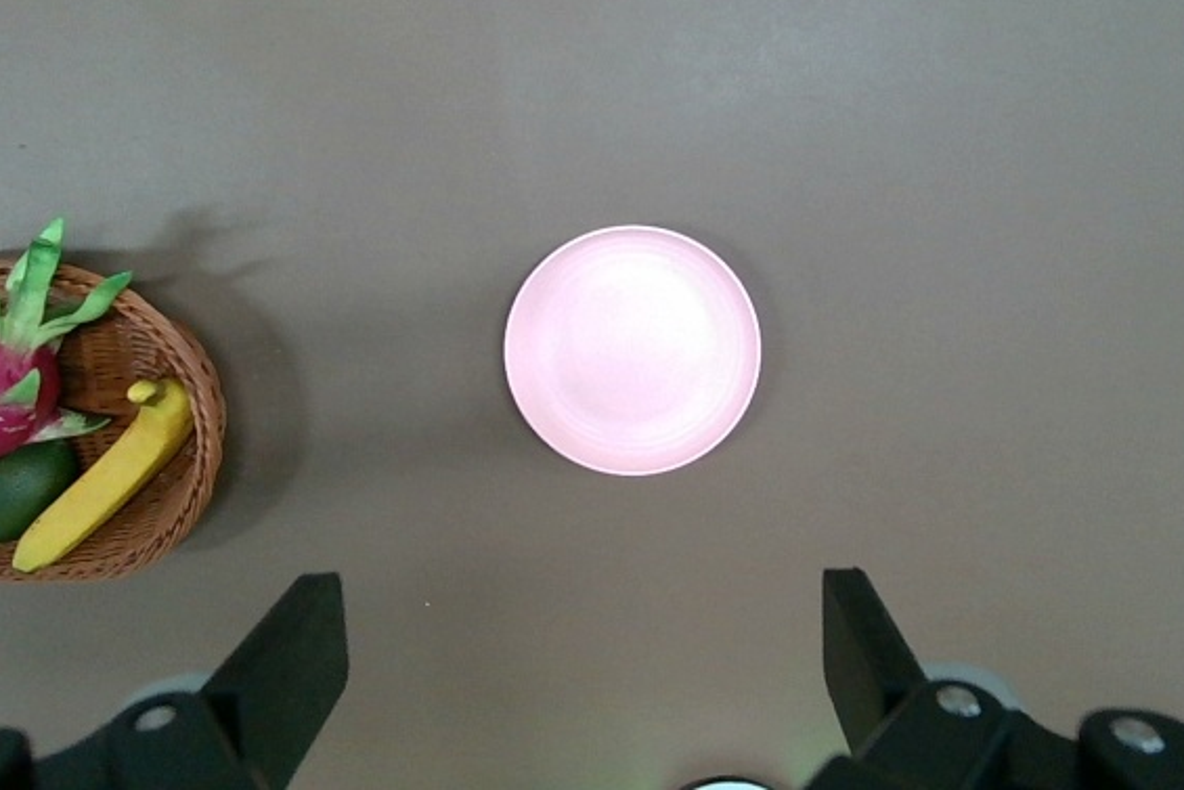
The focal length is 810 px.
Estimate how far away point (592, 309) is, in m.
0.63
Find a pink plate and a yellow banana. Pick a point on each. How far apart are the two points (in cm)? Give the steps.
Pink plate: at (633, 350), depth ≈ 63.9 cm
Yellow banana: at (107, 478), depth ≈ 60.1 cm
Offset across the image ≈ 40.5 cm
Depth offset = 63.9 - 60.1 = 3.8 cm
Distance = √(offset across the image² + depth offset²) = √(40.5² + 3.8²) = 40.7 cm
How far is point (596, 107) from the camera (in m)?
0.62
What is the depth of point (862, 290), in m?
0.64
